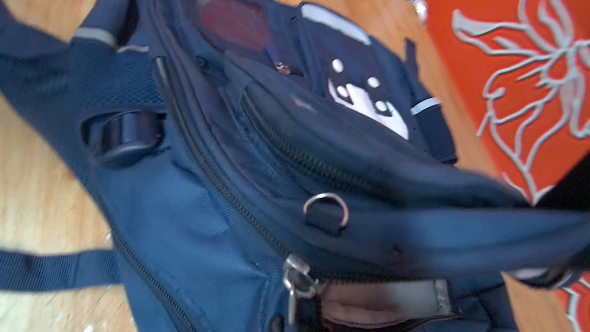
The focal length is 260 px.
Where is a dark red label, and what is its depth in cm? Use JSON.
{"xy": [233, 24], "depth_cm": 27.0}
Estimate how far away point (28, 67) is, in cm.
21.9
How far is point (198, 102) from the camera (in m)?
0.150
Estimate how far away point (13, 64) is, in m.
0.217
